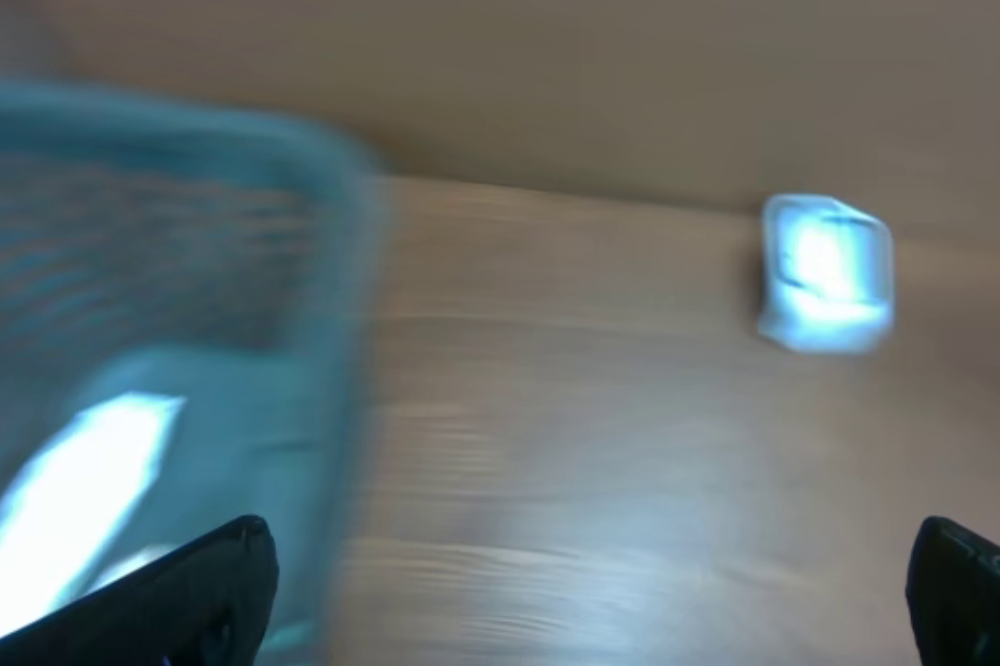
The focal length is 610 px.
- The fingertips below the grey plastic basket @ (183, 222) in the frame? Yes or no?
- Yes.
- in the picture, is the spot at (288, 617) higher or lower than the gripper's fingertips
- Lower.
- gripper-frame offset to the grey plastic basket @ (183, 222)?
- 0.242 metres to the left, 0.026 metres down, 0.287 metres forward.
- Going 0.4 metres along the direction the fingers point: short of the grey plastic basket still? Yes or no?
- No.
